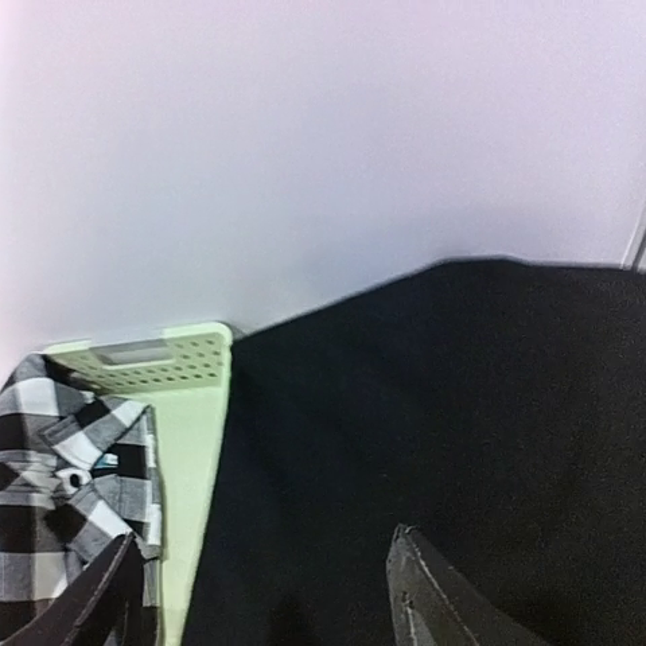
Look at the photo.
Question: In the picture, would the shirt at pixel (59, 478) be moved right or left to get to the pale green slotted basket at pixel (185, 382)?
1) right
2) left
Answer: 1) right

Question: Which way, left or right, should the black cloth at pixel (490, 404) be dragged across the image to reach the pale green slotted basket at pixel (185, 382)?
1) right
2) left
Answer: 2) left

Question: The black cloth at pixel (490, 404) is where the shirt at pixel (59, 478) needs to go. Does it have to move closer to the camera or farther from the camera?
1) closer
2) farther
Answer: 1) closer

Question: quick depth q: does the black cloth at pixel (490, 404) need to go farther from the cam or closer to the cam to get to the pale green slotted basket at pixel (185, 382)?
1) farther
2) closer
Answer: 1) farther

